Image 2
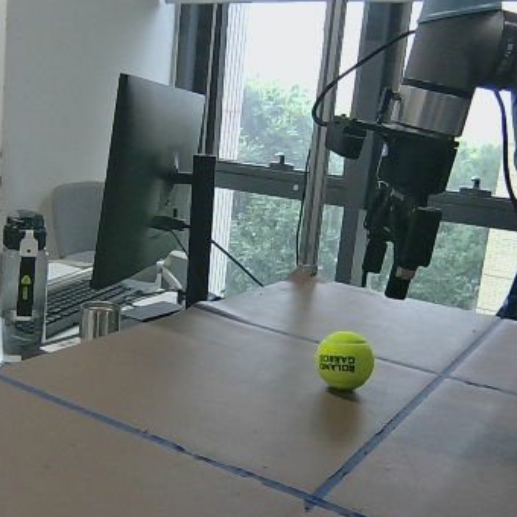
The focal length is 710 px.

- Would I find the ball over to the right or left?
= right
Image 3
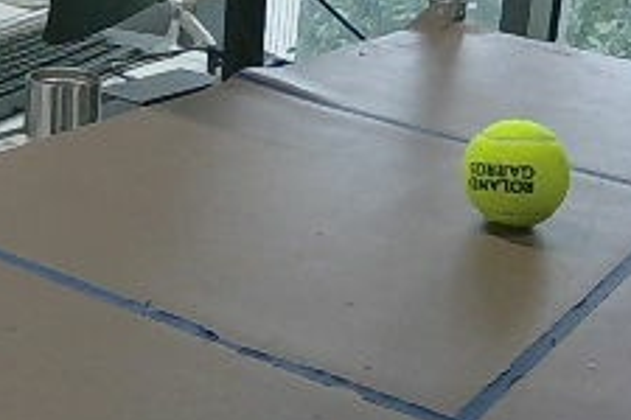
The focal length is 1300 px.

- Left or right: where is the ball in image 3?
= right
